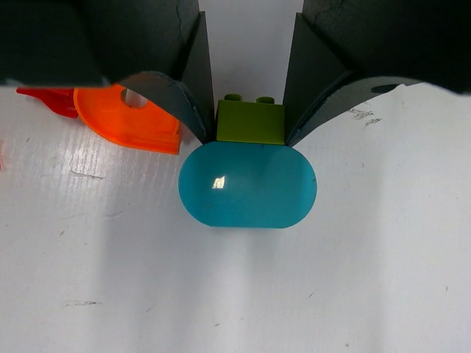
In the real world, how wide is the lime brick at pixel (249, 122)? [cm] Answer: approx. 1.8 cm
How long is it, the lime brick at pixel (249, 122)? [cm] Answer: approx. 3.0 cm
